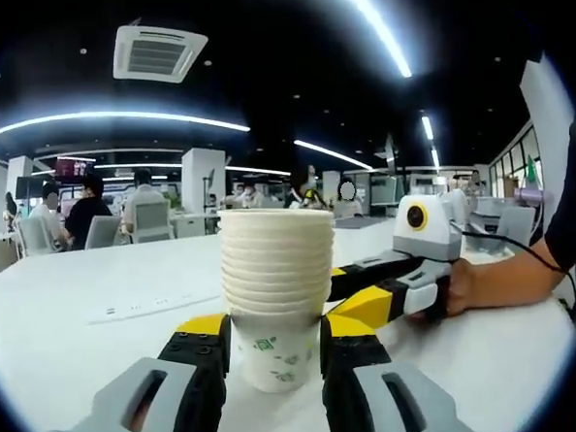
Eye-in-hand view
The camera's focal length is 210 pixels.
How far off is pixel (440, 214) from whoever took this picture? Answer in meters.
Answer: 0.164 meters
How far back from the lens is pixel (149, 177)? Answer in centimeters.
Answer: 191.2 centimeters
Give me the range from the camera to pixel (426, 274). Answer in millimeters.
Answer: 145 millimeters
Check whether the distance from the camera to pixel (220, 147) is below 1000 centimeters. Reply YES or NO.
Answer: YES
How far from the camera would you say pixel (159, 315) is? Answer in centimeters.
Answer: 21.0 centimeters
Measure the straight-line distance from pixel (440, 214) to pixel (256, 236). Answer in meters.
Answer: 0.183 meters
